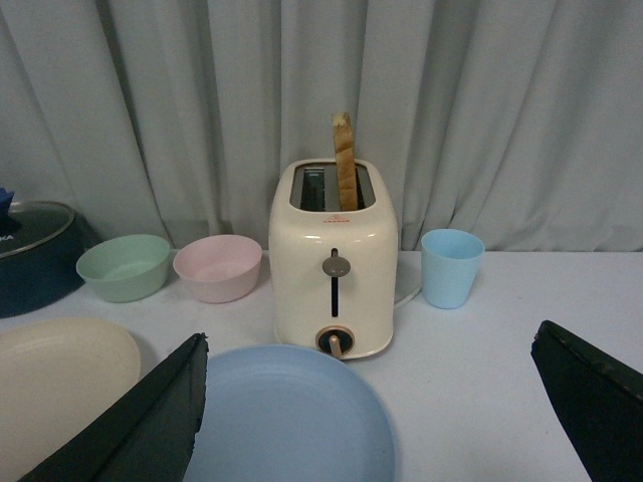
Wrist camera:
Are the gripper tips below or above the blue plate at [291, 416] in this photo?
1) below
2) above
2
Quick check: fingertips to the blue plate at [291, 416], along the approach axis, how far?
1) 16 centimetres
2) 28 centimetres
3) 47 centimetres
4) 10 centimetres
1
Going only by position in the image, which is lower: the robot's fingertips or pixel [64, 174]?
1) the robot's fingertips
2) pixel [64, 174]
1
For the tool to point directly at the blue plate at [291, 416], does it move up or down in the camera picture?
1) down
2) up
1
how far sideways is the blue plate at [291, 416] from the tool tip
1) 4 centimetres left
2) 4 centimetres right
1
